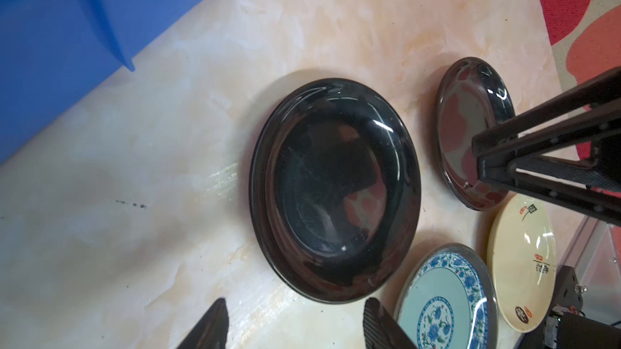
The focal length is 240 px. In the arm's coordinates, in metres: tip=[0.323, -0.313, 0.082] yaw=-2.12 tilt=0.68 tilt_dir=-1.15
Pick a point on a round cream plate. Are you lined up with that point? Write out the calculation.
Round cream plate: pixel (521, 247)
Spot straight below the gripper: (249, 263)
Error right in the picture ≈ 0.355 m
Error up in the picture ≈ -0.022 m, after correcting for the viewing angle (in raw pixels, the point is above the landing spot)
Picture right, in the arm's axes = (cos(yaw), sin(yaw)) = (cos(-2.12), sin(-2.12)) = (-0.522, -0.853)
Picture up, in the arm's axes = (-sin(yaw), cos(yaw)) = (0.853, -0.522)
Move = error right * picture right + error up * picture up = 0.355 * (-0.522, -0.853) + (-0.022) * (0.853, -0.522) = (-0.204, -0.291) m
Target = tip + move = (0.323, -0.313) + (-0.204, -0.291) = (0.119, -0.604) m
Distance to move = sqrt((-0.204)^2 + (-0.291)^2) = 0.355 m
Lined up (within 0.02 m)? 0.355 >= 0.02, so no
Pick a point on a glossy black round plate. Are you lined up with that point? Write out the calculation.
Glossy black round plate: pixel (336, 178)
Spot straight below the gripper: (249, 263)
Error right in the picture ≈ 0.066 m
Error up in the picture ≈ 0.055 m
Picture right, in the arm's axes = (cos(yaw), sin(yaw)) = (cos(-2.12), sin(-2.12)) = (-0.522, -0.853)
Picture up, in the arm's axes = (-sin(yaw), cos(yaw)) = (0.853, -0.522)
Move = error right * picture right + error up * picture up = 0.066 * (-0.522, -0.853) + 0.055 * (0.853, -0.522) = (0.012, -0.085) m
Target = tip + move = (0.323, -0.313) + (0.012, -0.085) = (0.335, -0.398) m
Distance to move = sqrt(0.012^2 + (-0.085)^2) = 0.086 m
Lined up (within 0.02 m)? 0.086 >= 0.02, so no
